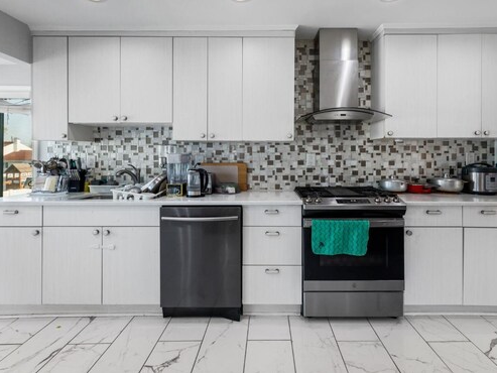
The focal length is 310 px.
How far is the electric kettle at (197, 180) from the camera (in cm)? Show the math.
Opposite edges: (197, 167), (197, 196)
Actual size ≈ 23.7 cm
Size in pixels = 196 − 167 = 29 px
Depth = focal length × actual size ÷ size in pixels = 310 × 23.7 ÷ 29 = 253.3 cm
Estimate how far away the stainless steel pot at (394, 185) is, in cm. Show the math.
Opposite edges: (378, 184), (407, 186)
Actual size ≈ 26.4 cm
Size in pixels = √((407 − 378)² + (186 − 184)²) = 29 px
Depth = focal length × actual size ÷ size in pixels = 310 × 26.4 ÷ 29 = 282.2 cm
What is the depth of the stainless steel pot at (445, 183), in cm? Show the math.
Opposite edges: (427, 181), (464, 184)
Actual size ≈ 32.6 cm
Size in pixels = √((464 − 427)² + (184 − 181)²) = 37 px
Depth = focal length × actual size ÷ size in pixels = 310 × 32.6 ÷ 37 = 273.1 cm
